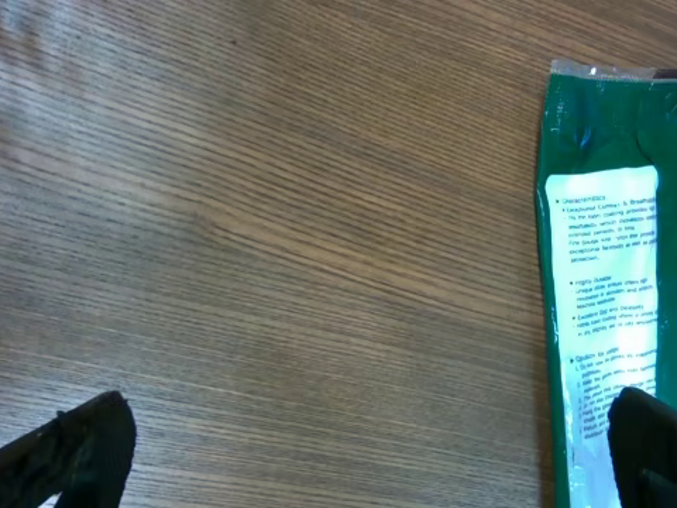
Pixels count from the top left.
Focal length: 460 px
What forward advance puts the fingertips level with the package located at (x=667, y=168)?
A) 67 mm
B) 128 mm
B)
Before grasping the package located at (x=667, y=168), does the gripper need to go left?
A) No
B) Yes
A)
